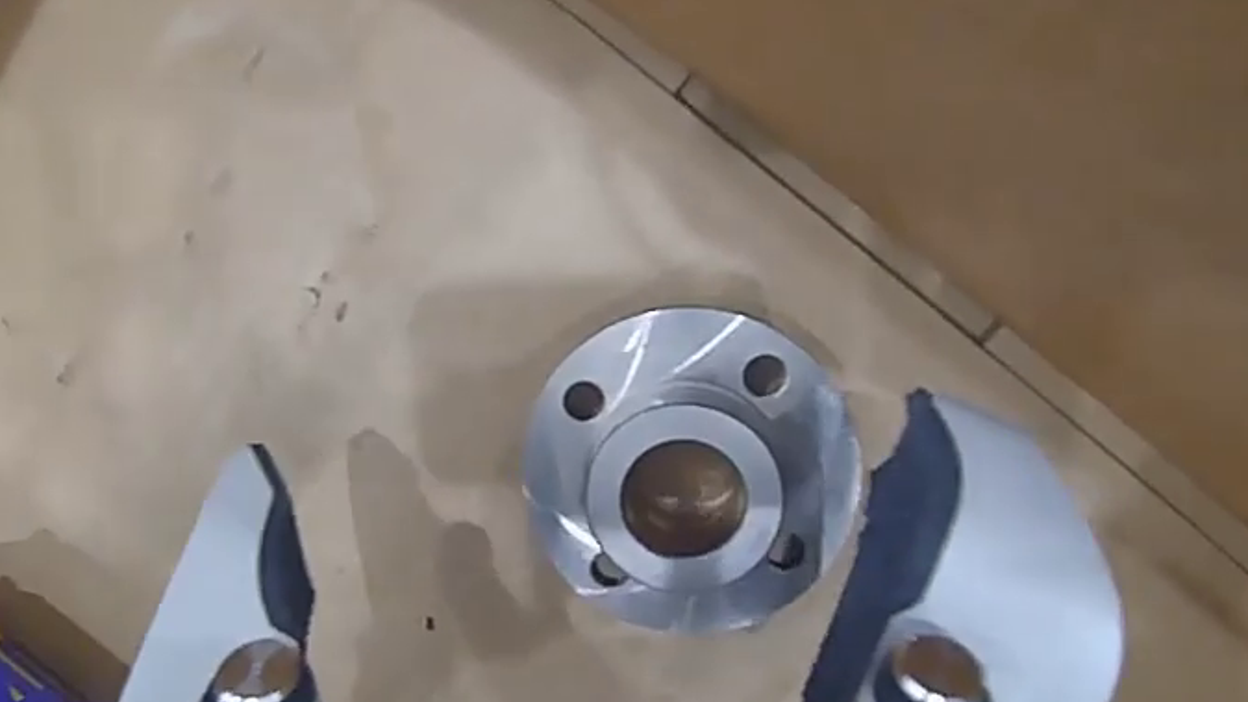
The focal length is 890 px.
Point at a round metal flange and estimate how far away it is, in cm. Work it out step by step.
Pixel: (689, 488)
Endpoints: (693, 308), (693, 632)
Size in the image = 632 − 308 = 324 px
Real size ≈ 5.3 cm
Distance from the camera = focal length × real size / size in the image = 890 × 5.3 / 324 = 14.6 cm
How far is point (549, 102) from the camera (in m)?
0.139
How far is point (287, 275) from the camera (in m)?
0.154
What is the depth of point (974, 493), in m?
0.090
